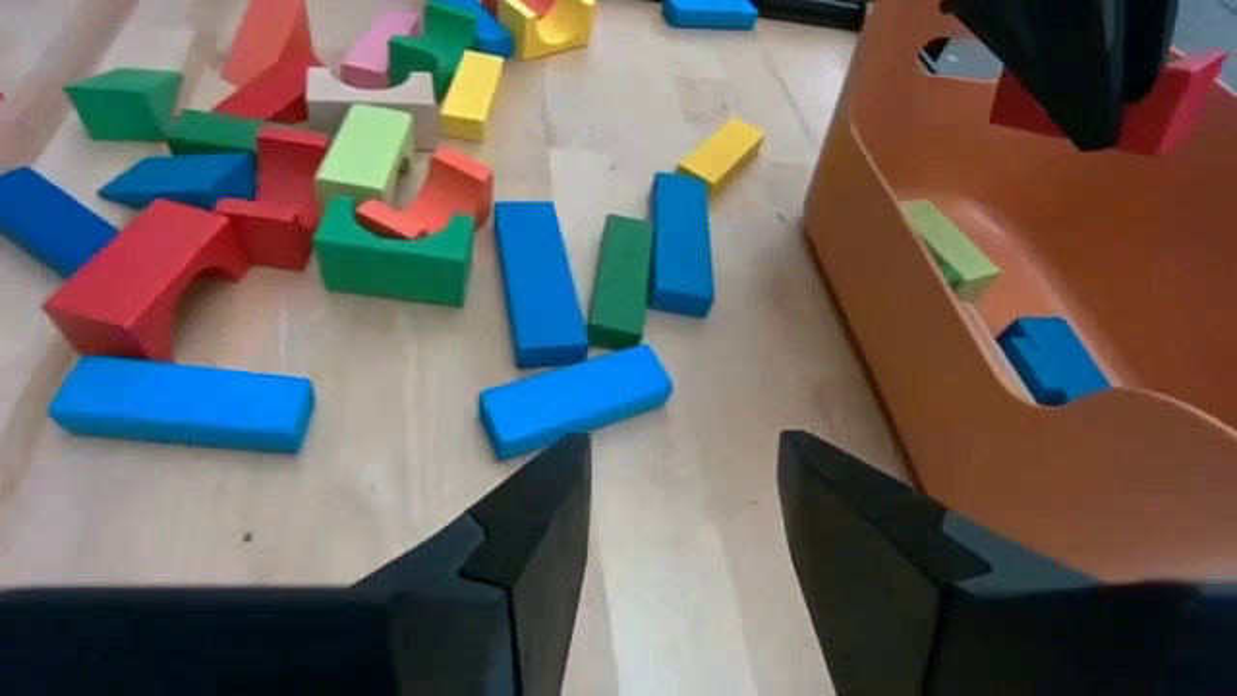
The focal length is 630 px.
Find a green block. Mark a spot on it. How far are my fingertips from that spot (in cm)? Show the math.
Where the fingertips would meet: at (683, 457), depth ≈ 10.9 cm
Green block: at (951, 246), depth ≈ 32.2 cm
Ahead = object depth - fingertip depth = 32.2 - 10.9 = 21.3 cm
Right of the fingertips ≈ 16.0 cm
Down from the fingertips ≈ -7.3 cm
Distance = √(ahead² + right² + down²) = √(21.3² + 16.0² + (-7.3)²) = 27.6 cm
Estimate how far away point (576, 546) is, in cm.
9.3
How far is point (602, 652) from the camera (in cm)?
19.8
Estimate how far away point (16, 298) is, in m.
0.232
